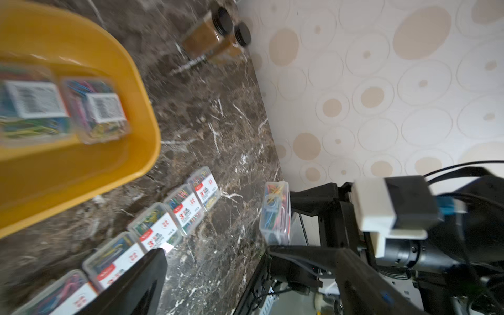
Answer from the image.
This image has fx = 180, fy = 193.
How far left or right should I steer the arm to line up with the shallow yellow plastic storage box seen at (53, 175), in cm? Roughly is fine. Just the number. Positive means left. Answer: +21
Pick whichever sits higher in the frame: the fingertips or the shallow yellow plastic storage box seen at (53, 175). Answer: The shallow yellow plastic storage box seen at (53, 175)
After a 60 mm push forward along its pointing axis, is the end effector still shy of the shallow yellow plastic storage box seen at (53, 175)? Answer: Yes
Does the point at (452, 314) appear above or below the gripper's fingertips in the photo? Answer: Below
